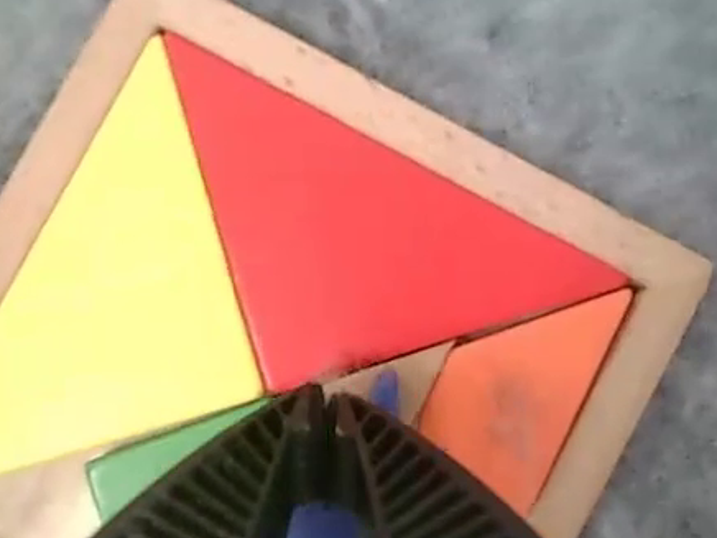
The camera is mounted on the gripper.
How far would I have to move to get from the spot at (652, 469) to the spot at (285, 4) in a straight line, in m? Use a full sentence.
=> From the spot at (652, 469) to the spot at (285, 4) it is 0.114 m.
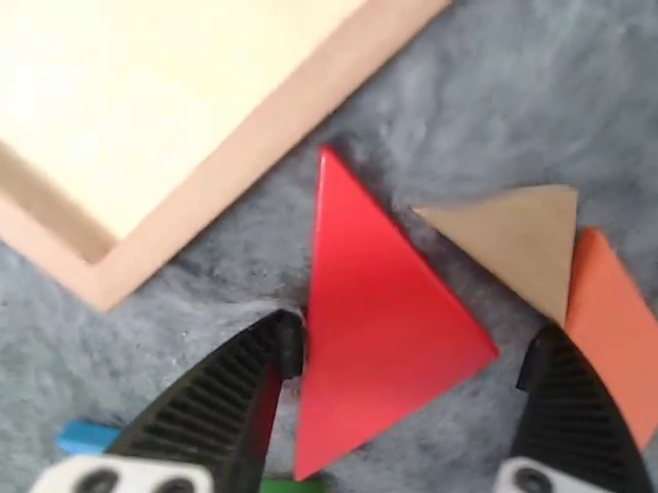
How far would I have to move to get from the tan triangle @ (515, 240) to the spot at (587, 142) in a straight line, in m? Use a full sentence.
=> From the tan triangle @ (515, 240) to the spot at (587, 142) it is 0.026 m.
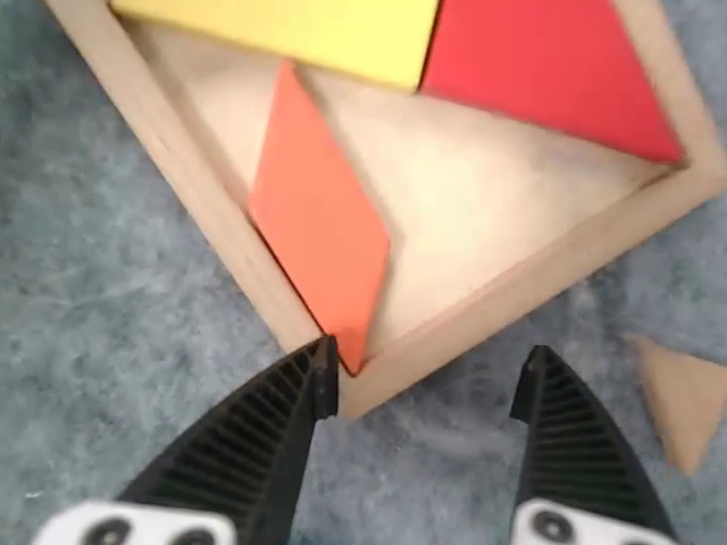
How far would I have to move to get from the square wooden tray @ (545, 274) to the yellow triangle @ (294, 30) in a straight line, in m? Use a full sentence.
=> From the square wooden tray @ (545, 274) to the yellow triangle @ (294, 30) it is 0.085 m.
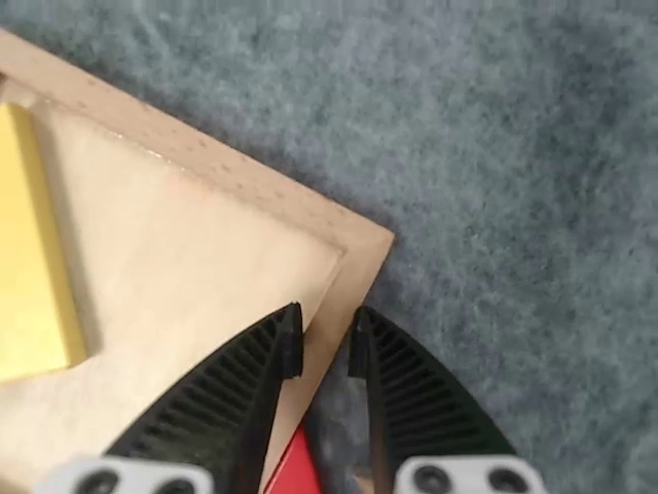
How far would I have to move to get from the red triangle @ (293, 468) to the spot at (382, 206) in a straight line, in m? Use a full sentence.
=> From the red triangle @ (293, 468) to the spot at (382, 206) it is 0.076 m.
